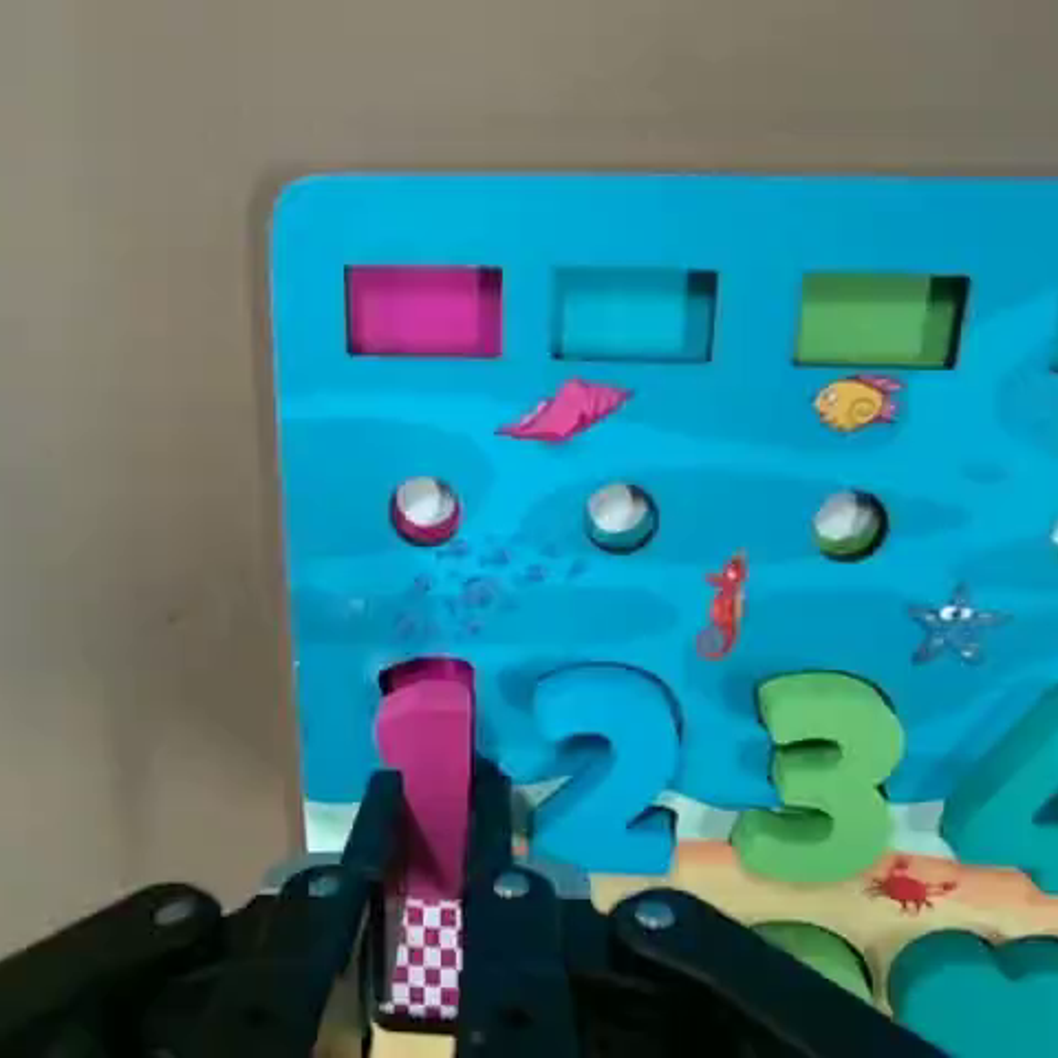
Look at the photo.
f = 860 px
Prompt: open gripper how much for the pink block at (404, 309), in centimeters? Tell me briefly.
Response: Approximately 1.4 cm.

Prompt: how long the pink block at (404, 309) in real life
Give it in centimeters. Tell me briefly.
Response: 2.4 cm end to end.

